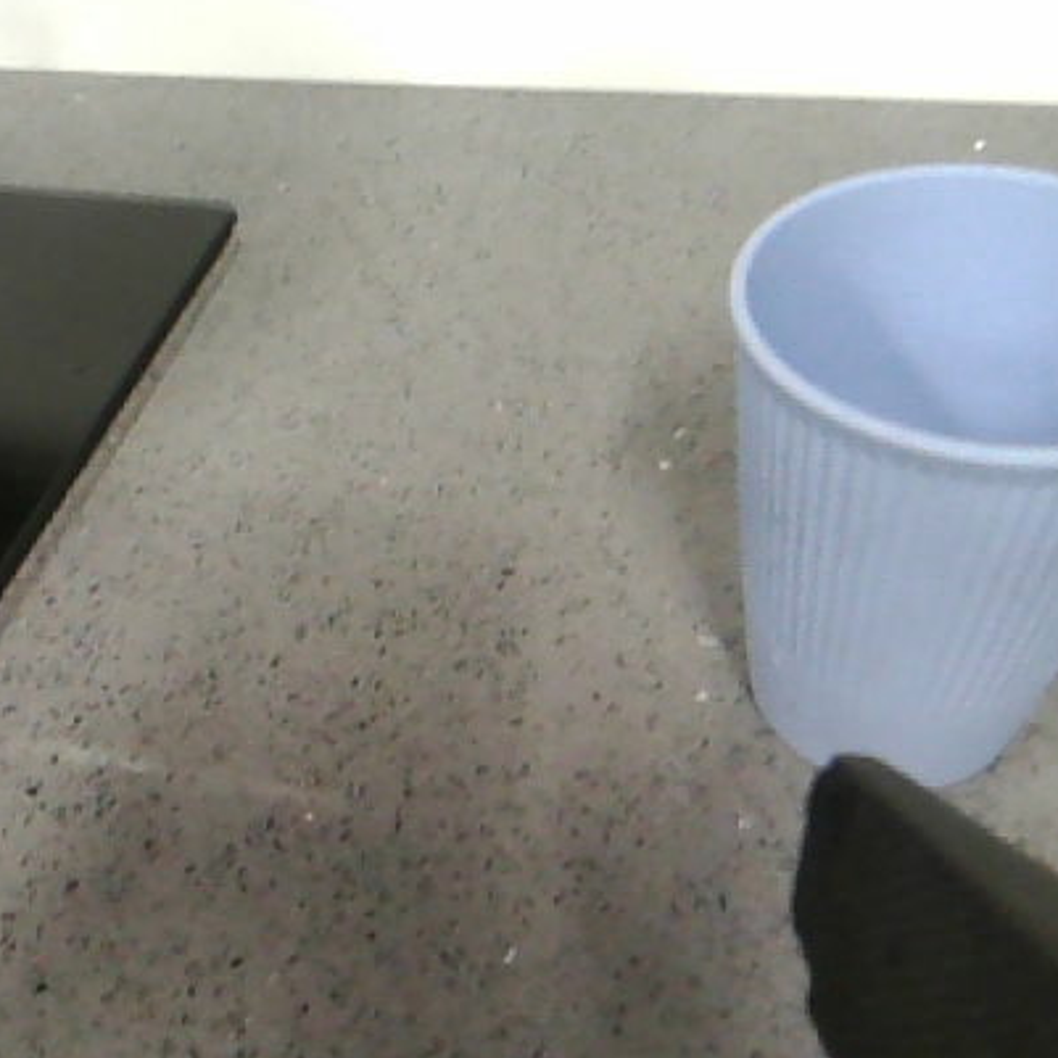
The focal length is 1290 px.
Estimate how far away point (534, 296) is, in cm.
41.9
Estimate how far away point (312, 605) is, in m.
0.332
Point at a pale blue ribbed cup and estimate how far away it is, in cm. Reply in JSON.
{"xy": [948, 484], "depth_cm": 19.9}
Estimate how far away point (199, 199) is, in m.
0.485
